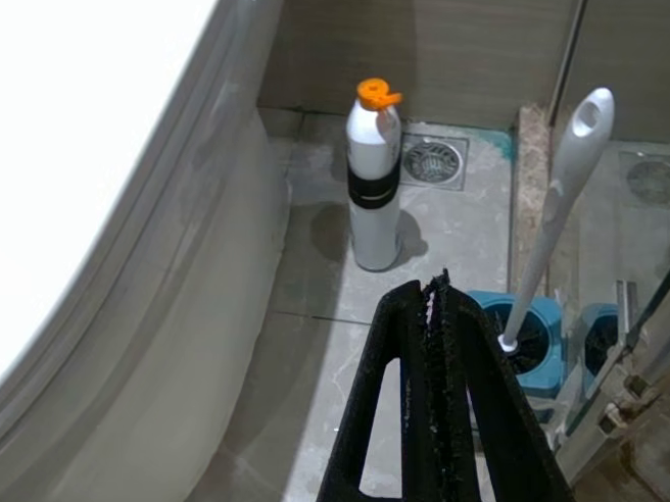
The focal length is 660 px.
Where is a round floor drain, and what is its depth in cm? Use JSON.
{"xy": [433, 163], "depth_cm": 92.3}
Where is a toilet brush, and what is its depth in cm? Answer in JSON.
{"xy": [537, 374], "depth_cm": 58.2}
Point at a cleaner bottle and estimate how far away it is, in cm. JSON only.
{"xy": [374, 130], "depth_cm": 65.3}
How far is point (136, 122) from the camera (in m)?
0.391
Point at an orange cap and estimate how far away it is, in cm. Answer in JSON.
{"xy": [374, 89], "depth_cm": 63.0}
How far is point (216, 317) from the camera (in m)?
0.701
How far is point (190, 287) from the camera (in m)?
0.631
